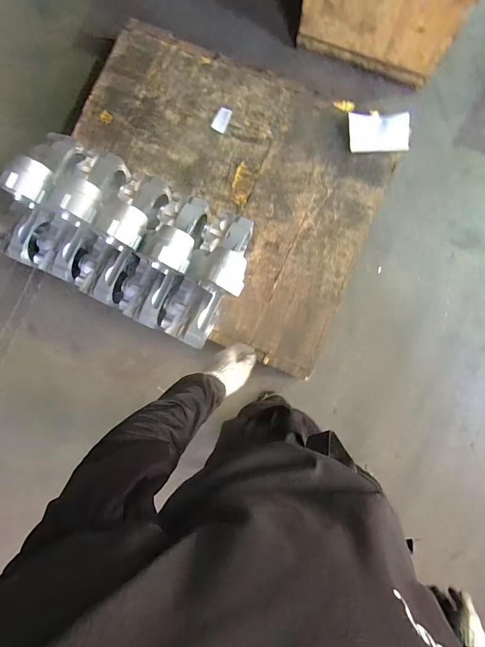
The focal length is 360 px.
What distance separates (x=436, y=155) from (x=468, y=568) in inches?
63.83

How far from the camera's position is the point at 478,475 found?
4.602 feet

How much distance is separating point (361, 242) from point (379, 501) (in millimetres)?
1173

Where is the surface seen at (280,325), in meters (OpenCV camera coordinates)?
(0.142, 0.006, 1.341)

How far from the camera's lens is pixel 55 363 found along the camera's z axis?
1.443 m

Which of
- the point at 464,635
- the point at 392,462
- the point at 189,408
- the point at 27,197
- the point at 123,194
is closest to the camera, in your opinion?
the point at 189,408

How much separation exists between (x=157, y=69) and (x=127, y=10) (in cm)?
38.1

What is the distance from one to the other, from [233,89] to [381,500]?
1.560 m

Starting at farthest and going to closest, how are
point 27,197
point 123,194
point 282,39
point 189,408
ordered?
point 282,39, point 123,194, point 27,197, point 189,408

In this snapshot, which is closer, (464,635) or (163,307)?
(464,635)

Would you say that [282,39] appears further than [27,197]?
Yes

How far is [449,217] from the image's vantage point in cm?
156.4

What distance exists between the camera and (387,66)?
4.914ft

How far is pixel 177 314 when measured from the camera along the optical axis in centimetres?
120.8

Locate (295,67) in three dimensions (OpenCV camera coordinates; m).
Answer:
(0.241, -1.167, 1.630)

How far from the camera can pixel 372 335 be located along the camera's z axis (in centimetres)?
147.2

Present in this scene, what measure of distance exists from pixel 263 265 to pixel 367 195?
0.506m

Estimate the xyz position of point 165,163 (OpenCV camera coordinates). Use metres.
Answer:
(-0.306, -0.636, 1.424)

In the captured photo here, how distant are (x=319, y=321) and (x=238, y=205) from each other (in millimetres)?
548

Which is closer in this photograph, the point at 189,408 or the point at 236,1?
the point at 189,408

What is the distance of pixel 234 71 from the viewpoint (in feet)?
4.751

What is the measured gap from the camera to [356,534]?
26.1 cm

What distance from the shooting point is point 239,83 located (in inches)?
56.79
